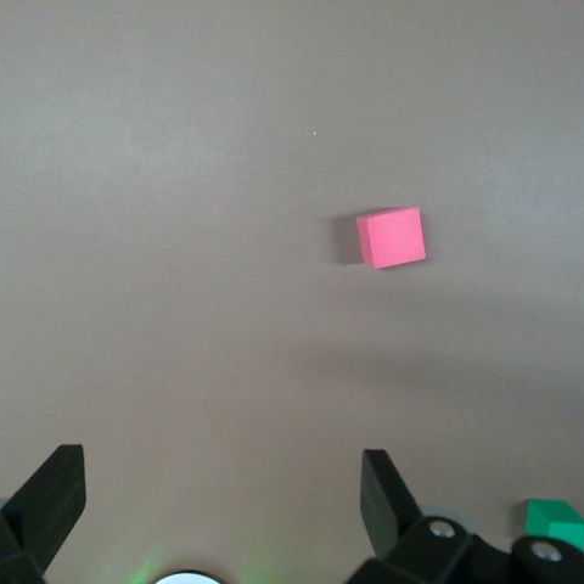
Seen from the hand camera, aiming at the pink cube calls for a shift up.
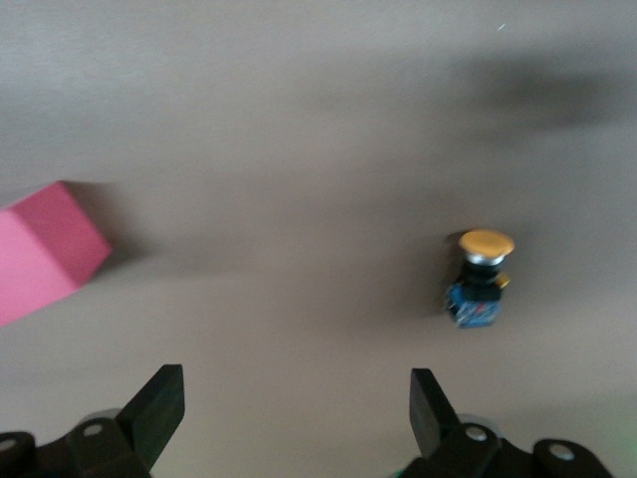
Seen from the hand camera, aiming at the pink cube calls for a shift up.
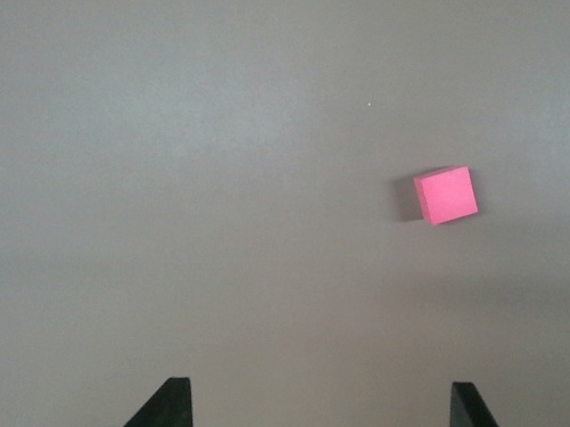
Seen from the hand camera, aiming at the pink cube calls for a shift up.
